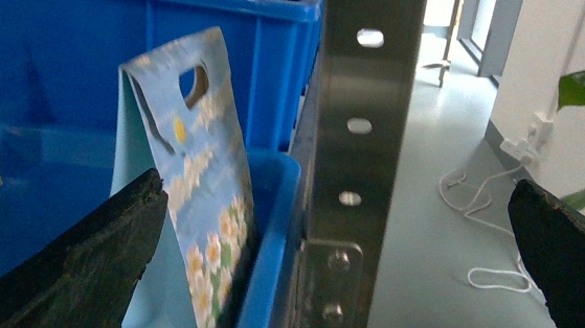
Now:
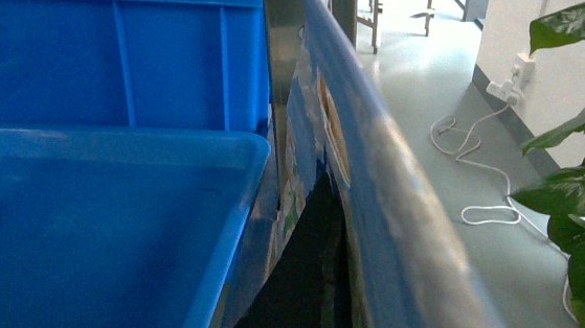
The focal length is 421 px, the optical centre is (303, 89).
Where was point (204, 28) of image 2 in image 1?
[237, 37]
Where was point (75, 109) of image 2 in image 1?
[90, 109]
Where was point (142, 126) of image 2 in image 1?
hidden
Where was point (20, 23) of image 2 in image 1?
[48, 13]
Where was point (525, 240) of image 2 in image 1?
[536, 311]
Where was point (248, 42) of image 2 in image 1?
[281, 56]
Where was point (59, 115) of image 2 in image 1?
[72, 113]
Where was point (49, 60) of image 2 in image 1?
[72, 54]
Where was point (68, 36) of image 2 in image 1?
[95, 31]
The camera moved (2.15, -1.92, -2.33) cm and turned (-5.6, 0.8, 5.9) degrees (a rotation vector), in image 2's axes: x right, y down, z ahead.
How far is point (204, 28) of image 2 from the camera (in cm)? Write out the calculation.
In image 1: (237, 37)
Lens distortion: small
Without the rotation = (237, 37) rotated by (5.6, -0.8, -5.9) degrees = (223, 2)
Shift in y = 2 − 28 = -26 px
Pixels from centre = 2 − 89 = -87 px
Depth = (focal length × move down − pixels from centre × move ahead) / shift = (421 × (-1.92) − (-87) × (-2.33)) / (-26) = (-808.32 − 202.71) / (-26) = -1011.03 / (-26) = 38.9 cm
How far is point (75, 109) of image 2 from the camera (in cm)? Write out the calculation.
In image 1: (90, 109)
Lens distortion: small
Without the rotation = (90, 109) rotated by (5.6, -0.8, -5.9) degrees = (84, 90)
Shift in y = 90 − 109 = -19 px
Pixels from centre = 90 − 89 = 1 px
Depth = (focal length × move down − pixels from centre × move ahead) / shift = (421 × (-1.92) − 1 × (-2.33)) / (-19) = (-808.32 − (-2.33)) / (-19) = -805.99 / (-19) = 42.4 cm
